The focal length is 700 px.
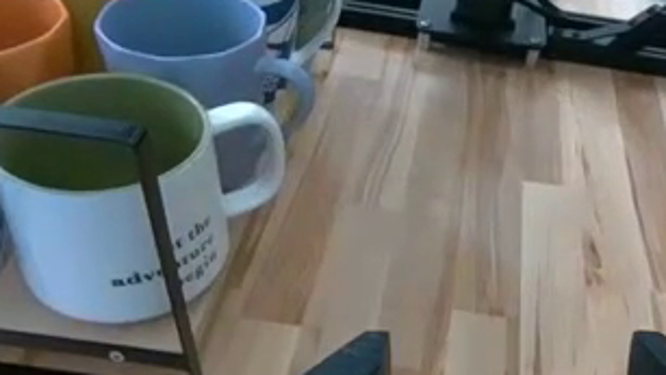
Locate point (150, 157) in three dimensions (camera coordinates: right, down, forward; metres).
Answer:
(-0.066, -0.011, 0.277)

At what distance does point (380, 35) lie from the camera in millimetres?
710

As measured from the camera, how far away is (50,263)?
1.105 feet

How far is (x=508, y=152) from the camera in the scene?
562mm

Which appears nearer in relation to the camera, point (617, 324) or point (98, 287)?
point (98, 287)

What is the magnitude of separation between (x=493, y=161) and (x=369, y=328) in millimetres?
200

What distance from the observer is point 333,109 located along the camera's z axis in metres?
0.606

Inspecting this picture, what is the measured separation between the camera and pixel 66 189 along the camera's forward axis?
0.328 m

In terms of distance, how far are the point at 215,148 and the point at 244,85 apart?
0.043m

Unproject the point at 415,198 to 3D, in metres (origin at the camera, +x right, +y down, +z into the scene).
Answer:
(0.062, 0.008, 0.516)

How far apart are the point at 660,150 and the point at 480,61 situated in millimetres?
194

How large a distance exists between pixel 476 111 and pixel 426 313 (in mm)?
239

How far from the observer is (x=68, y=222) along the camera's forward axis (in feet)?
1.042

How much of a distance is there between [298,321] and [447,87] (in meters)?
0.299

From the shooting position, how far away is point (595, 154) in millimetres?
562

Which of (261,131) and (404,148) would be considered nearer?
(261,131)

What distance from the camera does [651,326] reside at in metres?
0.421

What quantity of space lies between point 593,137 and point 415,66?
18.1 centimetres

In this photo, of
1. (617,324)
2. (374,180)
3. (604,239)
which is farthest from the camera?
(374,180)

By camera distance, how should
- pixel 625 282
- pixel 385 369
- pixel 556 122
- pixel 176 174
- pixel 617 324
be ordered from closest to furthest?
1. pixel 385 369
2. pixel 176 174
3. pixel 617 324
4. pixel 625 282
5. pixel 556 122

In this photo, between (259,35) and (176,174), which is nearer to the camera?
(176,174)

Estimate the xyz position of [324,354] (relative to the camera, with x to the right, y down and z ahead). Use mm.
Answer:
(-4, 96, 407)

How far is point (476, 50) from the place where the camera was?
692mm
